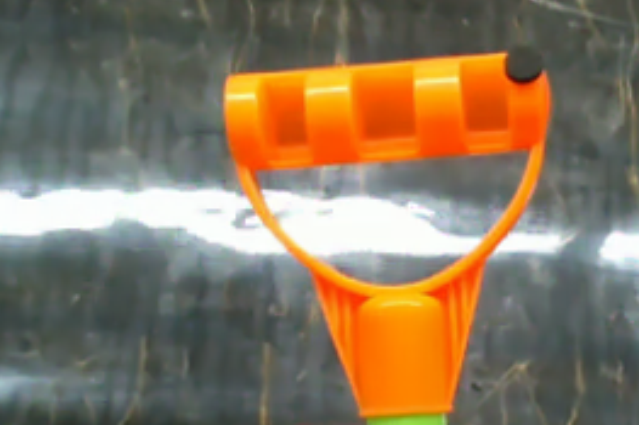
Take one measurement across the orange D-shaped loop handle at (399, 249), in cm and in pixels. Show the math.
Real size ≈ 5.7 cm
Endpoints: (383, 64), (415, 415)
Apparent size = √((415 − 383)² + (415 − 64)²) = 352 px
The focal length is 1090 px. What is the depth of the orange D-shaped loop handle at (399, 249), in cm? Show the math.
Distance = focal length × real size ÷ apparent size = 1090 × 5.7 ÷ 352 = 17.7 cm
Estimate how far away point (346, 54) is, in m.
0.412
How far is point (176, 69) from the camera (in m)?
0.405
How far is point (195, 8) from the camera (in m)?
0.415
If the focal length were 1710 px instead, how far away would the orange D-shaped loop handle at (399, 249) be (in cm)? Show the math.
Distance = focal length × real size ÷ apparent size = 1710 × 5.7 ÷ 352 = 27.7 cm
